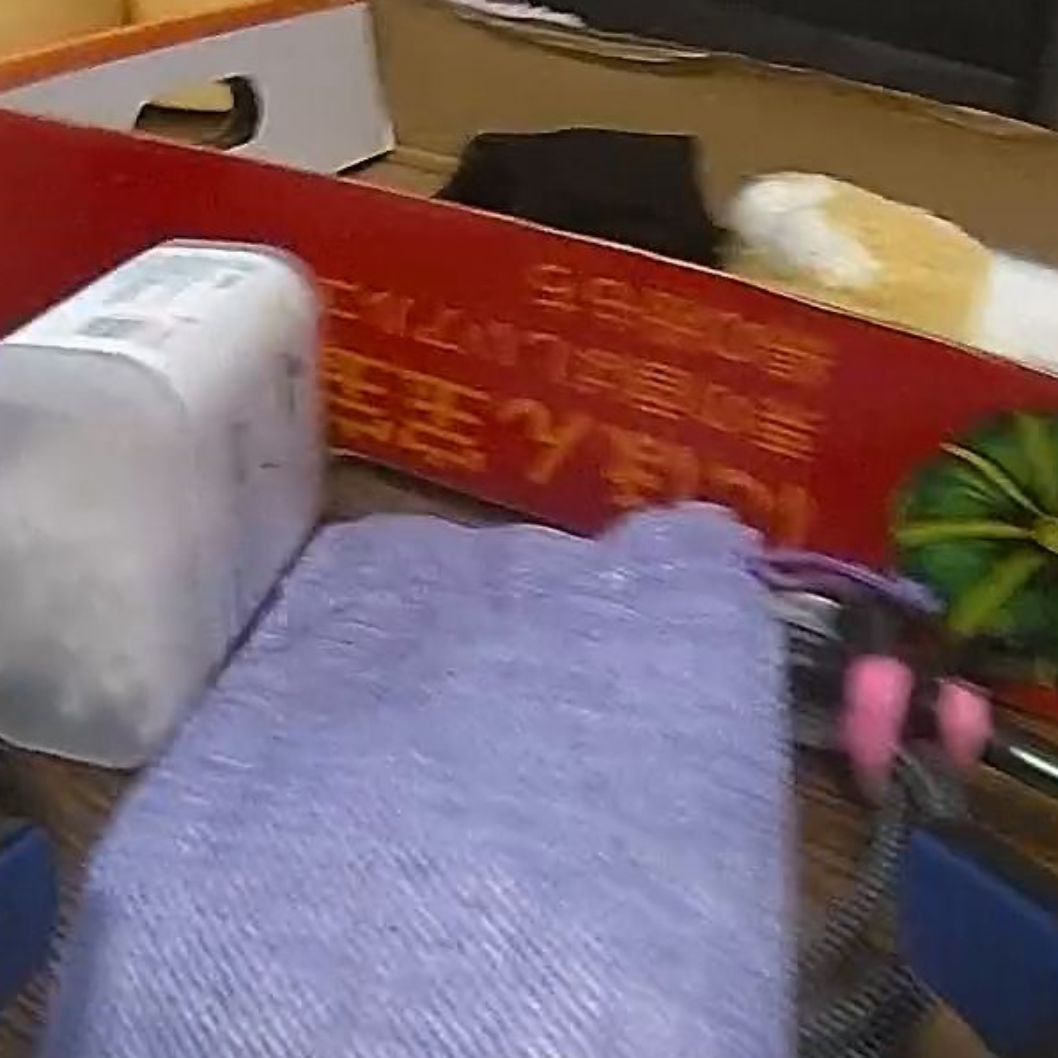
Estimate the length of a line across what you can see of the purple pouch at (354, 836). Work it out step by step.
Real size ≈ 9.8 cm
Opposite edges: (109, 823), (799, 861)
Size in the image = sqrt((799 - 109)^2 + (861 - 823)^2) = 691 px
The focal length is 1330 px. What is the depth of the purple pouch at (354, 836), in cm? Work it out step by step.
Distance = focal length * real size / size in the image = 1330 * 9.8 / 691 = 18.9 cm
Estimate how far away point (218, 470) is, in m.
0.208
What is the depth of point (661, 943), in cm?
16.0
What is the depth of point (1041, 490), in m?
0.222
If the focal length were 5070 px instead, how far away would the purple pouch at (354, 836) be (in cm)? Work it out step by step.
Distance = focal length * real size / size in the image = 5070 * 9.8 / 691 = 71.9 cm
